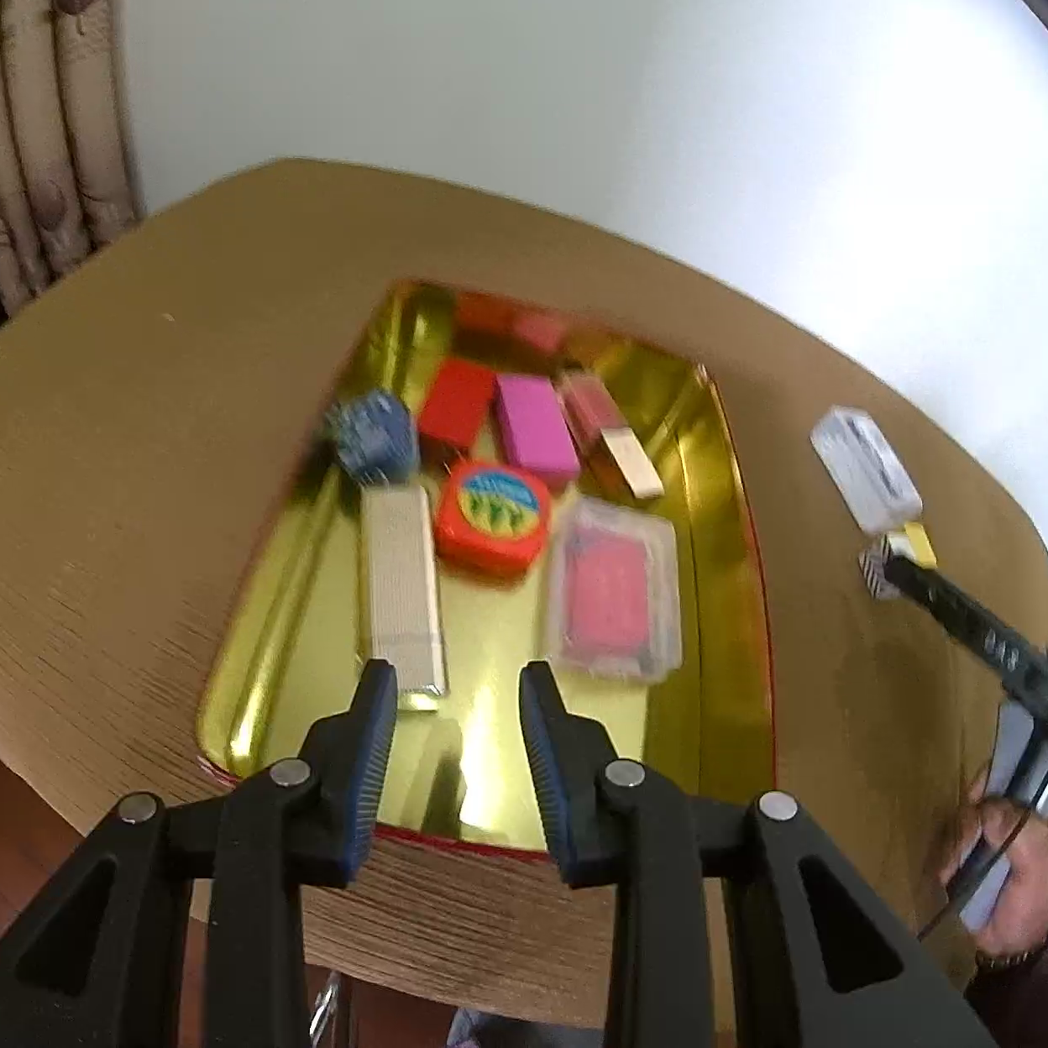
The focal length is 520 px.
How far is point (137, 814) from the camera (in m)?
0.061
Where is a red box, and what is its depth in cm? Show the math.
Position in the image: (458, 411)
Endpoints: (426, 394), (487, 417)
Size in pixels = sqrt((487 - 426)^2 + (417 - 394)^2) = 65 px
Real size: about 3.3 cm
Distance from the camera = focal length * real size / size in pixels = 520 * 3.3 / 65 = 26.4 cm
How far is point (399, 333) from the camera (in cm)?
27.4
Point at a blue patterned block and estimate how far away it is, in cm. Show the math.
Position in the image: (373, 436)
Endpoints: (338, 457), (414, 426)
Size in pixels = sqrt((414 - 338)^2 + (457 - 426)^2) = 82 px
Real size: about 3.4 cm
Distance from the camera = focal length * real size / size in pixels = 520 * 3.4 / 82 = 21.6 cm
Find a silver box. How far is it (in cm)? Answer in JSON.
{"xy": [404, 587], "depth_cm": 18.4}
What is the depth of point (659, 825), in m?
0.065
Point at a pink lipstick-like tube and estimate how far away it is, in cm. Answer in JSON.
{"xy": [608, 434], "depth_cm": 24.7}
